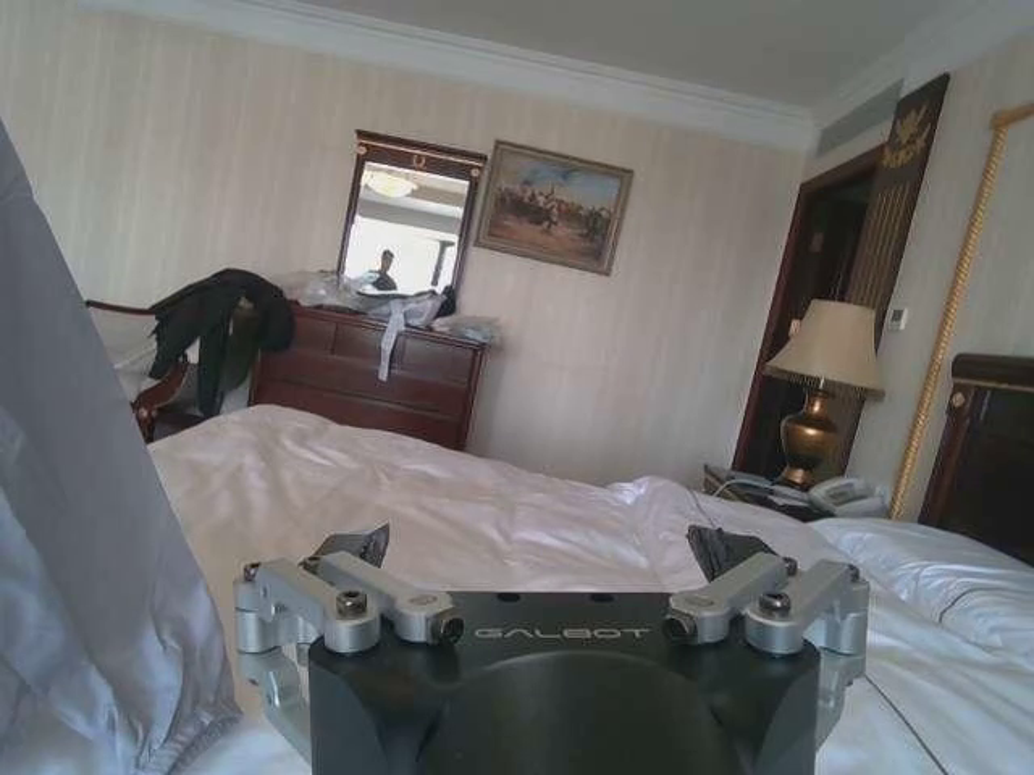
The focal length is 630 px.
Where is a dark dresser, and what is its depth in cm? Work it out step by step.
Position in the image: (325, 378)
Edges: (277, 352), (474, 396)
Apparent size = sqrt((474 - 277)^2 + (396 - 352)^2) = 202 px
Actual size ≈ 105.7 cm
Distance = focal length * actual size / apparent size = 630 * 105.7 / 202 = 329.7 cm
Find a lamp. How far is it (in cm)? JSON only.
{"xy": [831, 354], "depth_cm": 229.6}
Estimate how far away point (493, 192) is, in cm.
365.5
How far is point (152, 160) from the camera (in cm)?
367.4
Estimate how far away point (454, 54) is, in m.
3.59
